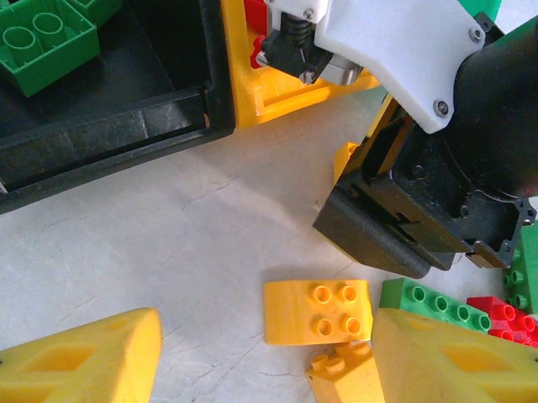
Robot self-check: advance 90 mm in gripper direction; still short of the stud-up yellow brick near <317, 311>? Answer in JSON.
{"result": false}

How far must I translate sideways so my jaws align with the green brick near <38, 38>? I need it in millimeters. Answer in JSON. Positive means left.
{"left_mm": 112}

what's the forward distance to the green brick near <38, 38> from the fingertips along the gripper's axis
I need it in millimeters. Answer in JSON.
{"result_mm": 112}

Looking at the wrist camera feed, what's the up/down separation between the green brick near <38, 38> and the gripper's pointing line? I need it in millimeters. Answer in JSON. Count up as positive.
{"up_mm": 75}

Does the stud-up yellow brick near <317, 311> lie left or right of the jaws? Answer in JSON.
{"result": "right"}

